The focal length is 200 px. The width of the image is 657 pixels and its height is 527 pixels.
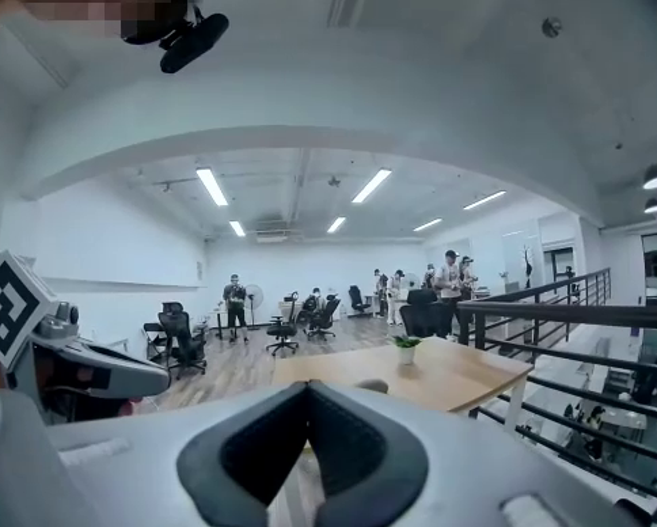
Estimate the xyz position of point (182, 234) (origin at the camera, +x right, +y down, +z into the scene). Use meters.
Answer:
(-3.683, -0.793, 4.461)

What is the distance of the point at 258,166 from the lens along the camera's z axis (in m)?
3.38

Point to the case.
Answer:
(372, 389)

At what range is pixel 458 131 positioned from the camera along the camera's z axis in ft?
4.69

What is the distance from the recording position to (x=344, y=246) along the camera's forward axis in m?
6.27

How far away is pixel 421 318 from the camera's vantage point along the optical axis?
2221 millimetres

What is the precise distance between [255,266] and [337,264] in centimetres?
243.2

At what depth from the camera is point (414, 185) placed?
4900 mm

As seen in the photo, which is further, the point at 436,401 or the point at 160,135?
the point at 160,135

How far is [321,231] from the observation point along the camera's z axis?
244.60 inches

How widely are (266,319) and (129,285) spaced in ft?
12.32

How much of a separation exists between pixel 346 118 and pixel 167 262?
4.50 metres

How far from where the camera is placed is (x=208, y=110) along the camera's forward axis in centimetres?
97.4

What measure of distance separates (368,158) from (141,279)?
188.92 inches

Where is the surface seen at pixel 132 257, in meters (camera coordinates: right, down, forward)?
(-3.250, -0.153, 2.559)

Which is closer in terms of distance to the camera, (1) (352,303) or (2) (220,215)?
(2) (220,215)

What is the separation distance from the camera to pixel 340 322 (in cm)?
615.7

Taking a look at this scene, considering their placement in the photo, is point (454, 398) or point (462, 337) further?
point (462, 337)
